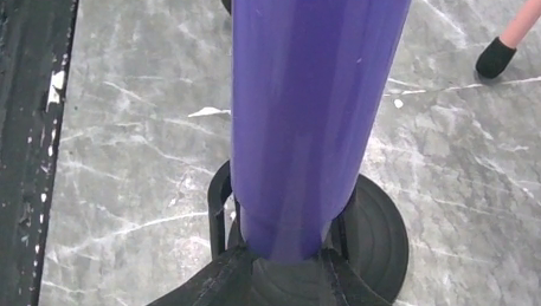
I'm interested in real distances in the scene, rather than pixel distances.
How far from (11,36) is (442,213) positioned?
376 mm

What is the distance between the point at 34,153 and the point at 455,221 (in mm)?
308

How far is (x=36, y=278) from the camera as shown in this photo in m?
0.349

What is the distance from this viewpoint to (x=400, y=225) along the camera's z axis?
1.048 feet

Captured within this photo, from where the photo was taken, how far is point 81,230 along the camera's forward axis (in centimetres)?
36.1

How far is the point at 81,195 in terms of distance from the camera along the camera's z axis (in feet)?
1.227

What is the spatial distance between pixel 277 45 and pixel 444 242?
0.870ft

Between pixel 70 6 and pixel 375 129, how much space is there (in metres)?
0.285

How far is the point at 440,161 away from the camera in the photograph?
34.6 centimetres

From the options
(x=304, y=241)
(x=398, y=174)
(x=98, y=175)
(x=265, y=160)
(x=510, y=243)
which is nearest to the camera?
(x=265, y=160)

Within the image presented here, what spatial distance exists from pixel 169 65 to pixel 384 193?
0.649 feet

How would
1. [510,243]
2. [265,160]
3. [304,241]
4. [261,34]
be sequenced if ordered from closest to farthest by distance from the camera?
[261,34] < [265,160] < [304,241] < [510,243]

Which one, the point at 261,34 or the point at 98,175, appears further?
the point at 98,175

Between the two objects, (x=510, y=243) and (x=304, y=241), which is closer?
(x=304, y=241)

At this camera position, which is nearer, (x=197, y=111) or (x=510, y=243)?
(x=510, y=243)

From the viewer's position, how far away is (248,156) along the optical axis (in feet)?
0.381

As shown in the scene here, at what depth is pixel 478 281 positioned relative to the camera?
1.004 ft

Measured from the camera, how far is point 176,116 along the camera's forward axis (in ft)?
1.290

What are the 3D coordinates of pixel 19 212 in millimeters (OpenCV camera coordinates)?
(-179, 43, 374)

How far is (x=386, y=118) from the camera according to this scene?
367 millimetres

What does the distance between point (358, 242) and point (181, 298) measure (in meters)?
0.224

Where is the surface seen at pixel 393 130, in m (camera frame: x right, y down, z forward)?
(0.087, -0.016, 0.362)

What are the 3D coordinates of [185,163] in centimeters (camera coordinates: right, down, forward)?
(-6.1, 0.8, 37.4)
